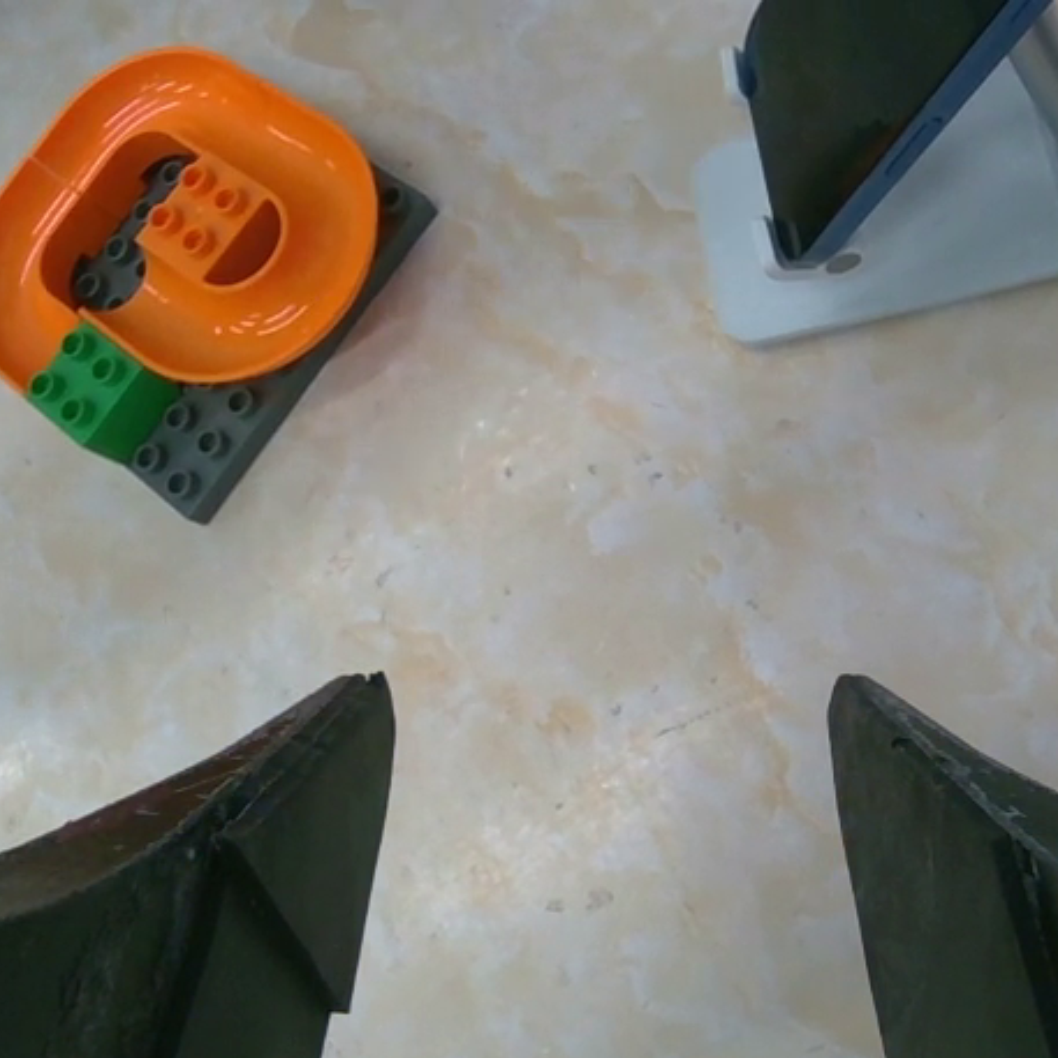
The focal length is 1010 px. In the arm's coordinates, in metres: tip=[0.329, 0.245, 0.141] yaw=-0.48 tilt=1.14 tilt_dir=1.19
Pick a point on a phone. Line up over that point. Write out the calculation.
Phone: at (864, 70)
Going straight down, the gripper lands at: (712, 758)
Error right in the picture ~ 0.047 m
Error up in the picture ~ 0.134 m
Picture right, in the arm's axes = (cos(yaw), sin(yaw)) = (cos(-0.48), sin(-0.48)) = (0.887, -0.462)
Picture up, in the arm's axes = (-sin(yaw), cos(yaw)) = (0.462, 0.887)
Move = error right * picture right + error up * picture up = 0.047 * (0.887, -0.462) + 0.134 * (0.462, 0.887) = (0.104, 0.097) m
Goal = tip + move = (0.329, 0.245) + (0.104, 0.097) = (0.433, 0.342) m
Length of the move = sqrt(0.104**2 + 0.097**2) = 0.142 m
Lined up before moving (within 0.02 m)? 0.142 >= 0.02, so no
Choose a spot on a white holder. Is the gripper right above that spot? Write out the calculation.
White holder: at (994, 221)
Going straight down, the gripper lands at: (712, 758)
Error right in the picture ~ 0.084 m
Error up in the picture ~ 0.144 m
Picture right, in the arm's axes = (cos(yaw), sin(yaw)) = (cos(-0.48), sin(-0.48)) = (0.887, -0.462)
Picture up, in the arm's axes = (-sin(yaw), cos(yaw)) = (0.462, 0.887)
Move = error right * picture right + error up * picture up = 0.084 * (0.887, -0.462) + 0.144 * (0.462, 0.887) = (0.141, 0.089) m
Goal = tip + move = (0.329, 0.245) + (0.141, 0.089) = (0.470, 0.334) m
Length of the move = sqrt(0.141**2 + 0.089**2) = 0.167 m
Lined up (within 0.02 m)? 0.167 >= 0.02, so no
